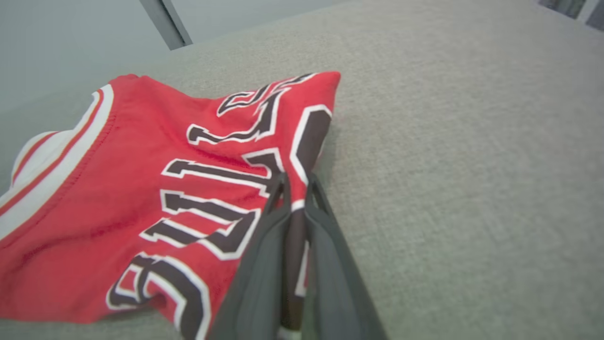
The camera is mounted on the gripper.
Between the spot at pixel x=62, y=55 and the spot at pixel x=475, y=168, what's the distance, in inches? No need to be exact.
Roughly 34 inches.
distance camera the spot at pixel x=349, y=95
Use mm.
Roughly 171 millimeters.
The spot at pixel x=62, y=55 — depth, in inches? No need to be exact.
Roughly 21 inches.
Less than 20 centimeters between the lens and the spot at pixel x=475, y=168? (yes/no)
Yes.
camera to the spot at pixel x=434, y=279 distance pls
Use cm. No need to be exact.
Roughly 10 centimeters.
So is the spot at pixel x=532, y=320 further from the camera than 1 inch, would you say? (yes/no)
Yes.
